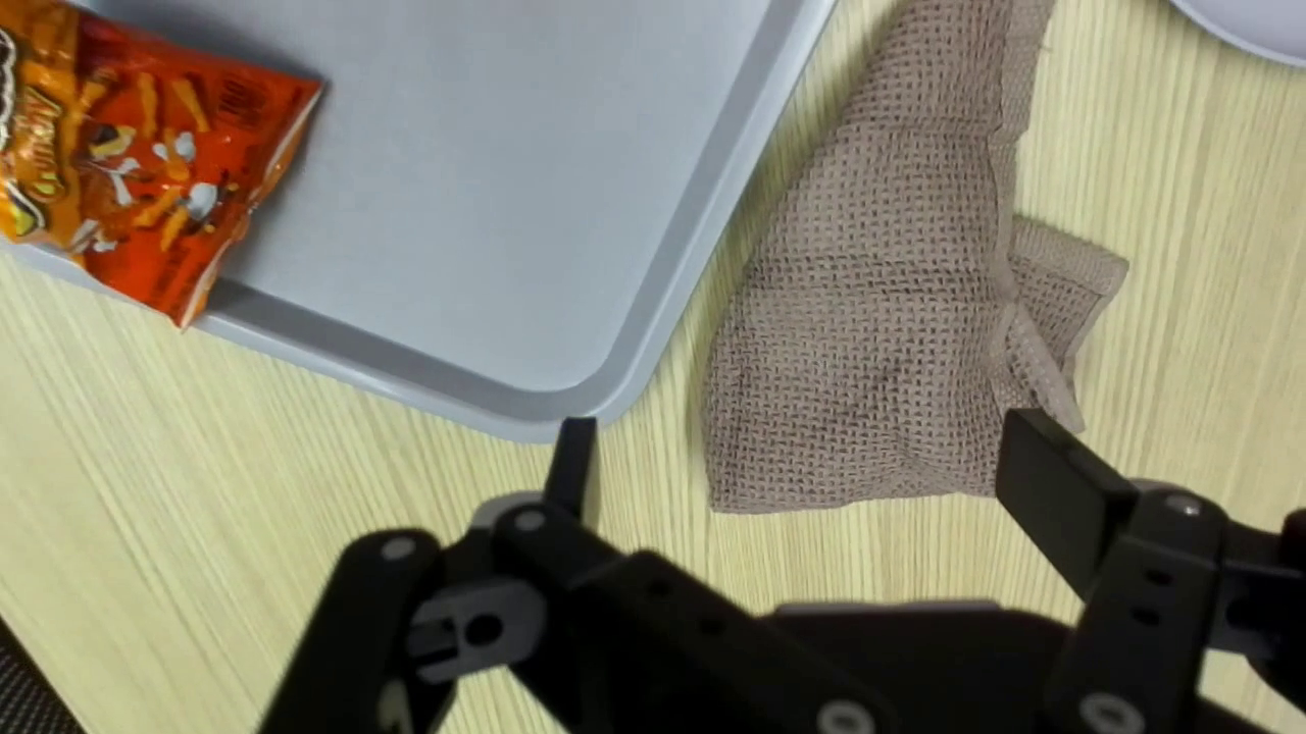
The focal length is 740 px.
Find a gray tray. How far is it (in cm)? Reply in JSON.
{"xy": [464, 268], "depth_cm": 32.8}
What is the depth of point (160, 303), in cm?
30.0
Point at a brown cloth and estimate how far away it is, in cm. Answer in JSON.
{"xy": [918, 304], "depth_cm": 28.2}
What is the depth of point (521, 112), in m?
0.298
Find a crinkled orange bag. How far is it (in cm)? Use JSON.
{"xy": [151, 128], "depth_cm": 25.5}
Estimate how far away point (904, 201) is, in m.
0.279
